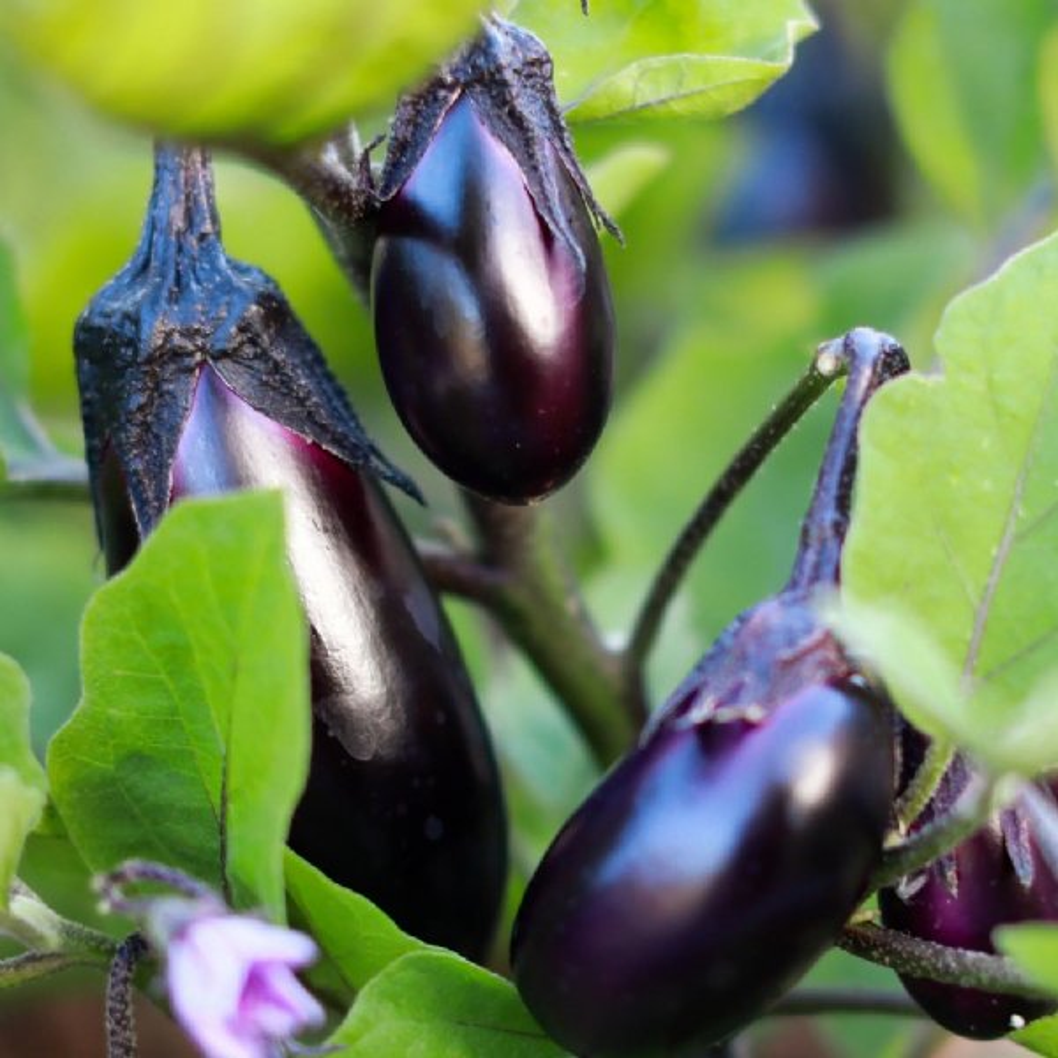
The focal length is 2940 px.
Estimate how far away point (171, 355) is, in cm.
52.8
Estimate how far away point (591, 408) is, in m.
0.51
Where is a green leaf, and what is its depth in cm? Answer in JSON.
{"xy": [193, 706], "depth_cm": 49.7}
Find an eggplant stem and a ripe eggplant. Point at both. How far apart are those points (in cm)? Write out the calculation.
Eggplant stem: at (725, 499), depth ≈ 57.6 cm
Ripe eggplant: at (351, 556), depth ≈ 52.9 cm
Difference in the image plane ≈ 7.1 cm
Depth difference = 57.6 - 52.9 = 4.7 cm
Straight-line distance = sqrt(difference in the image plane^2 + depth difference^2) = sqrt(7.1^2 + 4.7^2) = 8.5 cm
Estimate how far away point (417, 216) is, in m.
0.51
